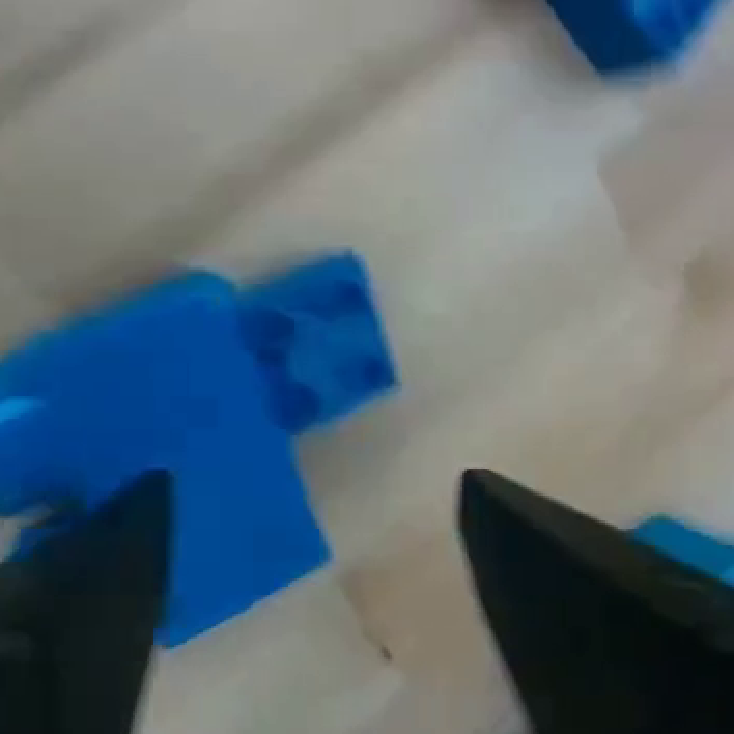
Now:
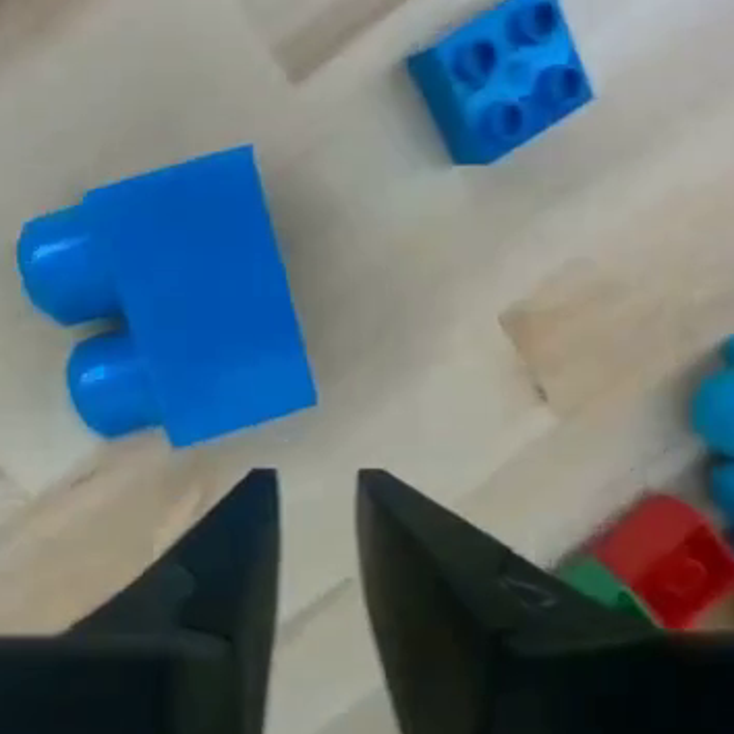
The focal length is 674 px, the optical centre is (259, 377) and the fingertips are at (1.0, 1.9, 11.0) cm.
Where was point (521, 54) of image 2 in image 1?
[321, 333]
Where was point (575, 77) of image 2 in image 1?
[378, 368]
